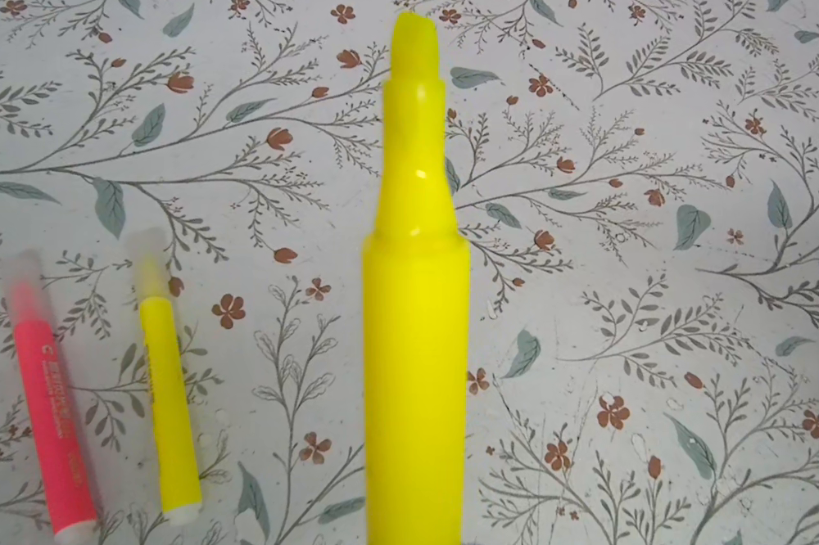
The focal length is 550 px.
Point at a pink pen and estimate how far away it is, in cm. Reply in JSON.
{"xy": [68, 496], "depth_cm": 22.7}
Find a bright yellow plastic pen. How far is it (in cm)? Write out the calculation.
Location: (418, 254)
Endpoints: (365, 388), (464, 388)
Size in the image = 464 - 365 = 99 px
Real size ≈ 1.3 cm
Distance from the camera = focal length · real size / size in the image = 550 · 1.3 / 99 = 7.2 cm
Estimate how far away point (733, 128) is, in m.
0.360
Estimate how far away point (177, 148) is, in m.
0.320
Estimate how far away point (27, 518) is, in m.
0.234
